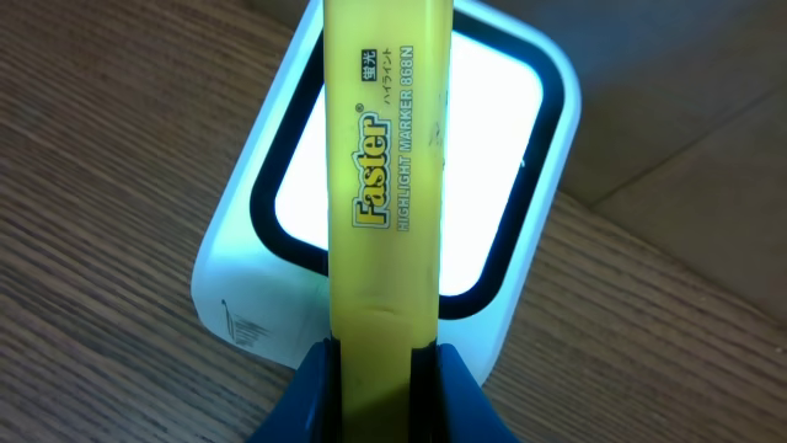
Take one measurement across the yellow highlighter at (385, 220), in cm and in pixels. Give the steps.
Real size ≈ 2.2 cm
Edges: (330, 220), (439, 220)
Size in the image = 439 - 330 = 109 px
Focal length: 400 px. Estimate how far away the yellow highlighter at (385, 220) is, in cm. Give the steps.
Depth = focal length × real size / size in the image = 400 × 2.2 / 109 = 8.1 cm
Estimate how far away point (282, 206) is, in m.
0.123
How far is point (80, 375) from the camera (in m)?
0.141
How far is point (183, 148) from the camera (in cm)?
18.0
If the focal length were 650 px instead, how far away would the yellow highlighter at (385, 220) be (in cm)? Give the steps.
Depth = focal length × real size / size in the image = 650 × 2.2 / 109 = 13.1 cm
